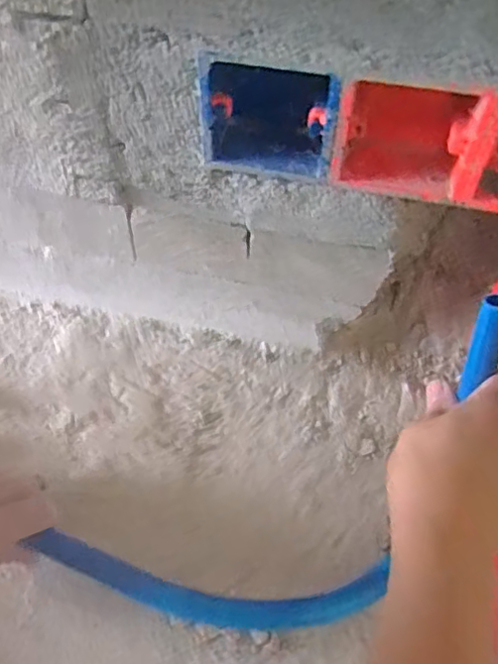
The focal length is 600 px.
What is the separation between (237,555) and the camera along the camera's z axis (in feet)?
1.504

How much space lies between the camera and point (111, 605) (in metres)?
0.443

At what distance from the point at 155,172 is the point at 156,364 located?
0.194 meters

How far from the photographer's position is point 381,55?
1.070 ft

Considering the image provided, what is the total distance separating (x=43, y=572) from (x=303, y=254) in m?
0.316

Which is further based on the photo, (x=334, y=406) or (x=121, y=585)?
(x=334, y=406)

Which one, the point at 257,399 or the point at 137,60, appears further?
the point at 257,399

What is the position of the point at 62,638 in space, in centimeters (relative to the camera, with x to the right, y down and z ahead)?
(-13.5, 22.3, 43.0)

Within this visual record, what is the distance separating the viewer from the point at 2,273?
585 mm

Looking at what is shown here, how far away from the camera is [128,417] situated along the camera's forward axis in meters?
0.530

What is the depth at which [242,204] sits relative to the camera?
0.434 metres

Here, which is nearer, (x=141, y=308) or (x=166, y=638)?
(x=166, y=638)

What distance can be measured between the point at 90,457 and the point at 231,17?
355 mm

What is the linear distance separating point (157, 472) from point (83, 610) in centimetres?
11.7

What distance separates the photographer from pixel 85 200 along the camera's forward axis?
0.468m

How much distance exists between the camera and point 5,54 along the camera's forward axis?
0.374 metres

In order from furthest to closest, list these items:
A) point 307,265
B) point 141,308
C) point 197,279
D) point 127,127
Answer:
point 141,308 → point 197,279 → point 307,265 → point 127,127

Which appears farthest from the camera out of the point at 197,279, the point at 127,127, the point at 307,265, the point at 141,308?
the point at 141,308

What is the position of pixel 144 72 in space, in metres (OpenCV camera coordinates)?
(-0.064, -0.158, 0.365)

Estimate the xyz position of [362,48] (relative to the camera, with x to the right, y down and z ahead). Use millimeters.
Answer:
(61, -154, 325)

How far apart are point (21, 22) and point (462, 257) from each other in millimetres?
358

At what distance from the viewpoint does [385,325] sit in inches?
22.13

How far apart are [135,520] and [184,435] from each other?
0.083m
